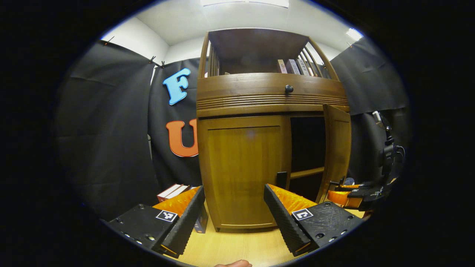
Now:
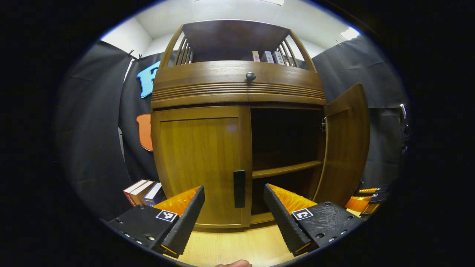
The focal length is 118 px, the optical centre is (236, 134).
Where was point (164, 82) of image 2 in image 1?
[208, 92]
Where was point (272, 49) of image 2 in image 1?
[294, 56]
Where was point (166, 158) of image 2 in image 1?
[212, 163]
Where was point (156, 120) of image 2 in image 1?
[203, 128]
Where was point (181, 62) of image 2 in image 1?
[210, 70]
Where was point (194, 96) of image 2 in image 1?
[241, 107]
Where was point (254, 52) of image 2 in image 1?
[279, 61]
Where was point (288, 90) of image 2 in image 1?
[319, 100]
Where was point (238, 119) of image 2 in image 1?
[280, 128]
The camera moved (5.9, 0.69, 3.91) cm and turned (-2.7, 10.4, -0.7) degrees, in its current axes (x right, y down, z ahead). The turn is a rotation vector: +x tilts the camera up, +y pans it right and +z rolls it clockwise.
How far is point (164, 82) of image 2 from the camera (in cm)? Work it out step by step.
Match in image 1: (208, 92)
Lens distortion: too large to triangulate
Depth ≈ 24.8 cm
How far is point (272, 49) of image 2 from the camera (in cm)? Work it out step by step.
Match in image 1: (294, 56)
Lens distortion: too large to triangulate
Depth ≈ 55.6 cm
